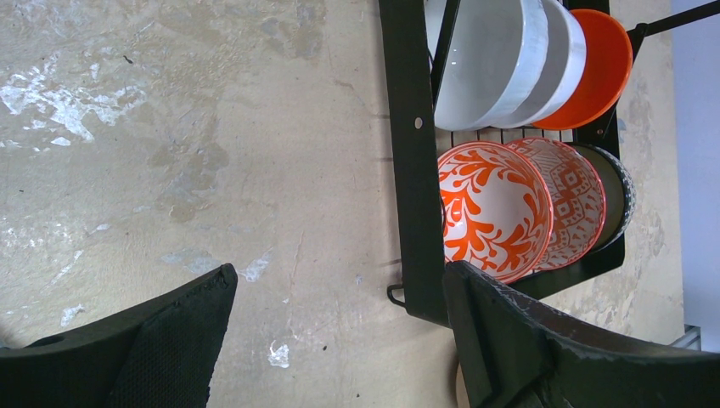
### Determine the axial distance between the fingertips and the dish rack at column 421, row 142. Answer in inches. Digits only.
5.2

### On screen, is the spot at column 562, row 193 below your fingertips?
no

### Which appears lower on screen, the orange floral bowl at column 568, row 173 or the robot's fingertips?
the robot's fingertips

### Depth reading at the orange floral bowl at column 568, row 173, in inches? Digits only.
12.3

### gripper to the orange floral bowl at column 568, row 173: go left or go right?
right

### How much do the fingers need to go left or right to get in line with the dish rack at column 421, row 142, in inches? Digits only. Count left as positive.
-1.9

